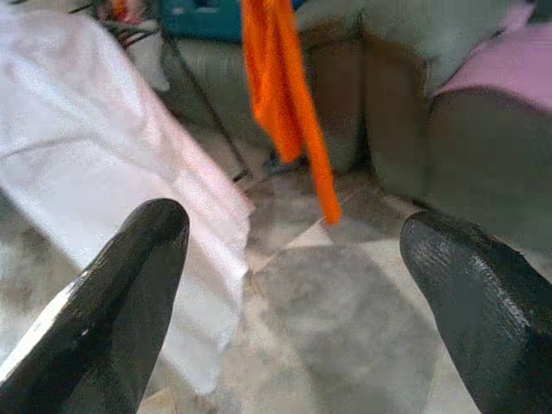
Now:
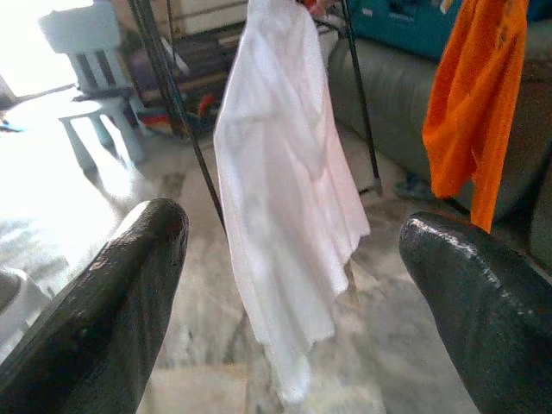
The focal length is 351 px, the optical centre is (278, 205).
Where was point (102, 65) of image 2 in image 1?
out of view
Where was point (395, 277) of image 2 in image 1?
[283, 247]
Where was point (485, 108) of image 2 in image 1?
[282, 76]
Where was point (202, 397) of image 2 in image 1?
out of view
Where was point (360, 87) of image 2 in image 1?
[195, 84]
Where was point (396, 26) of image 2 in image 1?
[206, 18]
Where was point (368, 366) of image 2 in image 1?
[281, 336]
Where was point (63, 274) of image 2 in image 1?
out of view
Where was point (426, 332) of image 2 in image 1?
[321, 285]
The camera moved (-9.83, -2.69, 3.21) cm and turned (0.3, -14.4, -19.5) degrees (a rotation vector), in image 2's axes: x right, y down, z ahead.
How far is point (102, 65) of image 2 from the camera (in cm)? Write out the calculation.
In image 1: out of view, so can't triangulate
Estimated depth ≈ 148.2 cm
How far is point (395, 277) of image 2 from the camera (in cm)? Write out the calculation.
In image 1: (283, 247)
Lens distortion: small
With the camera's turn undone = (283, 247) rotated by (-0.3, 14.4, 19.5) degrees = (356, 265)
Parallax in x = 356 − 395 = -39 px
Pixels from centre = 356 − 278 = 78 px
Depth = (focal length × move right − pixels from centre × move ahead) ÷ parallax = (351 × (-9.83) − 78 × 3.21) ÷ (-39) = (-3450.33 − 250.38) ÷ (-39) = -3700.71 ÷ (-39) = 94.9 cm
